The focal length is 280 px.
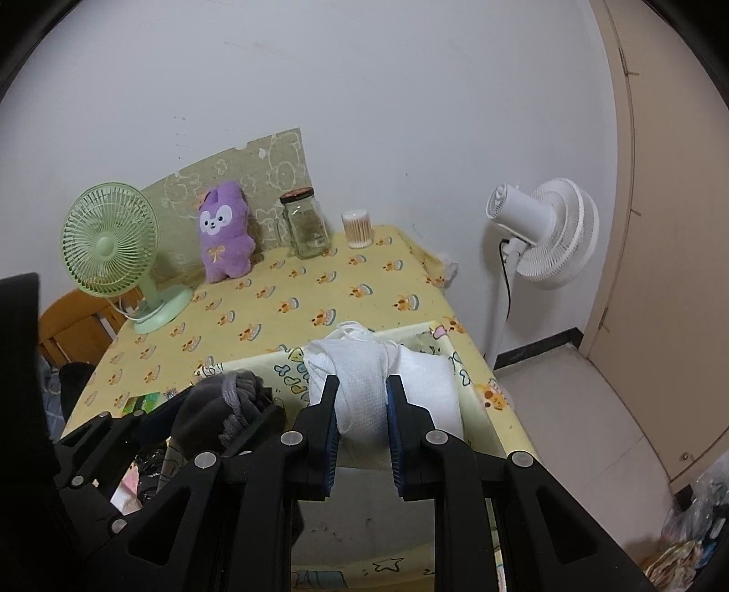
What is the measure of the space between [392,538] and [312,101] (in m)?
0.733

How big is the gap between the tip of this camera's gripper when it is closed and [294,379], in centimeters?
9.3

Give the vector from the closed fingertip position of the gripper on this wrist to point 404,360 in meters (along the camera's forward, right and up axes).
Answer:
(0.001, 0.019, 0.015)

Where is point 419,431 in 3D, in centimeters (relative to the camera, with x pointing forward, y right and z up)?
(8.2, 1.8, -3.7)

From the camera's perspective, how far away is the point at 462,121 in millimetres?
551

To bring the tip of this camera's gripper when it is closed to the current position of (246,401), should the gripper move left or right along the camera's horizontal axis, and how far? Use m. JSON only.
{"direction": "left", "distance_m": 0.060}

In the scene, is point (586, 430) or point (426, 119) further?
point (586, 430)

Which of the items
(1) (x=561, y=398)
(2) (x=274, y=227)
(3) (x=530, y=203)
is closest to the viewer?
(3) (x=530, y=203)

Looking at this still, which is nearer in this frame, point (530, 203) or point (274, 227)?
point (530, 203)

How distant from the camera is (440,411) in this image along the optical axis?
118mm

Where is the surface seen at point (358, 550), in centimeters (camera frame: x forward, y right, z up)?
(14.8, -0.3, -16.9)

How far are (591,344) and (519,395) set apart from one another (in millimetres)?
450

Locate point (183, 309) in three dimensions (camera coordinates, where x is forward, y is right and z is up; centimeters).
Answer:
(51.9, -38.5, 1.0)

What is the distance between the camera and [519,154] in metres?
0.605

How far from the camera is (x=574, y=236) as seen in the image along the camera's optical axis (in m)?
0.449

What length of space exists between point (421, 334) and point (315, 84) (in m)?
0.611

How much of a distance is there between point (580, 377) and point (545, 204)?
2.932 feet

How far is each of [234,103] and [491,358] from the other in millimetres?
1046

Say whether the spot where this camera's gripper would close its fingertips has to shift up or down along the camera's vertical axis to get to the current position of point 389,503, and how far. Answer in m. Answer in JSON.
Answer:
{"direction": "down", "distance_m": 0.104}

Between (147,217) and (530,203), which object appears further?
(530,203)

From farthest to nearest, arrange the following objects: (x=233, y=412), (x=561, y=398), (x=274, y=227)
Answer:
(x=561, y=398)
(x=274, y=227)
(x=233, y=412)

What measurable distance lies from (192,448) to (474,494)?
0.132 m

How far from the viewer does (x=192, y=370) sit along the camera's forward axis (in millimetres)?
352

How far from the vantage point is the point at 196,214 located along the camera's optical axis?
589 mm

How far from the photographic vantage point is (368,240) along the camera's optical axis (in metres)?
0.581

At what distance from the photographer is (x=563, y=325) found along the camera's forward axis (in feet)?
3.401

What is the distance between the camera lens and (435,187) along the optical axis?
64.9cm
